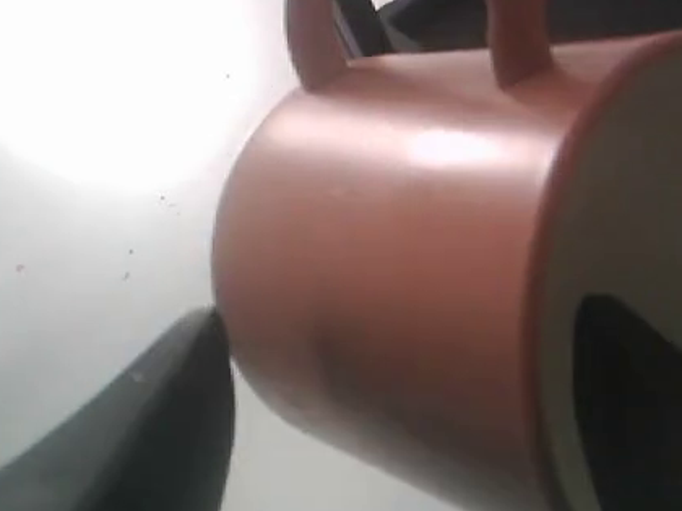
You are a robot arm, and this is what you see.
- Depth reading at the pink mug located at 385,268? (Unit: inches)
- The depth is 4.5 inches.
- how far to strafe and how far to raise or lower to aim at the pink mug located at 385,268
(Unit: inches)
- Needs 0.0 inches to the left and 0.7 inches up to point at the pink mug located at 385,268.
